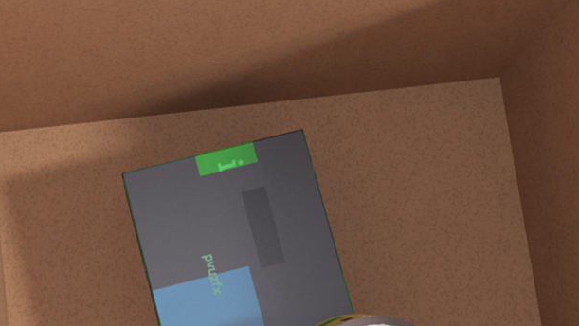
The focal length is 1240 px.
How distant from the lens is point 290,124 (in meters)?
0.684

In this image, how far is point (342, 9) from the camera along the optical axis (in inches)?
21.34

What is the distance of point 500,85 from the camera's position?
2.297 ft

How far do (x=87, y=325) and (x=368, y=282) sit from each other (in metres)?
0.152

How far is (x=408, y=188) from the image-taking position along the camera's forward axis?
2.241 ft

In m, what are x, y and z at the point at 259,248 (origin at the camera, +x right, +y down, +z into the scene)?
(-0.015, 0.042, 0.603)

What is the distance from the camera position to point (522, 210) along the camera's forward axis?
685 millimetres

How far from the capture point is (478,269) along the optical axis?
26.67 inches

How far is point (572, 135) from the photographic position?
0.594m

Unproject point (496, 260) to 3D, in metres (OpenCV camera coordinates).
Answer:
(0.112, 0.053, 0.679)

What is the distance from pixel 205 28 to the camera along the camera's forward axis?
541mm

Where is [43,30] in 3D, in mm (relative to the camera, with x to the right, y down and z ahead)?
(-102, -55, 513)

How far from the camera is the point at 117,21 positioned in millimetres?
515
